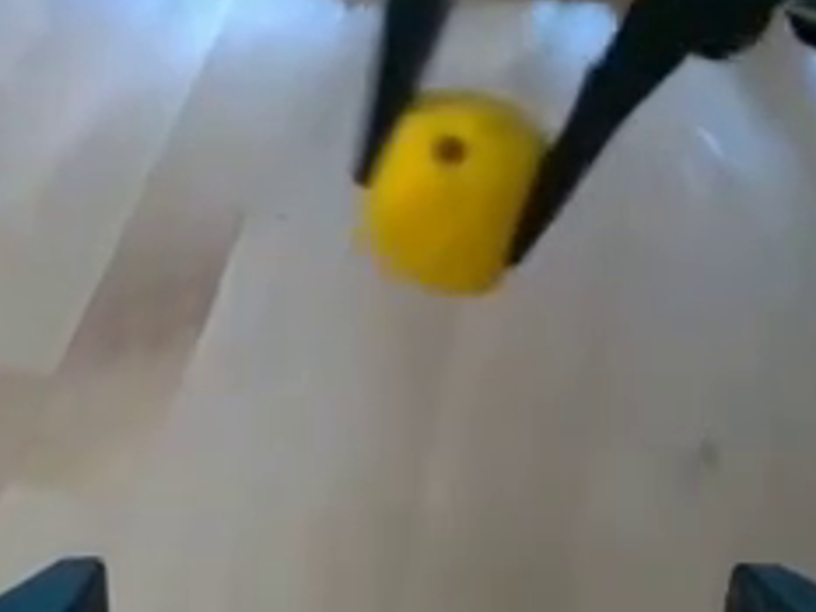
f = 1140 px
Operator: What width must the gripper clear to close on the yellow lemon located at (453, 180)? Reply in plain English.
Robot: A gripper closing on the yellow lemon located at (453, 180) needs an opening of about 3.8 cm.
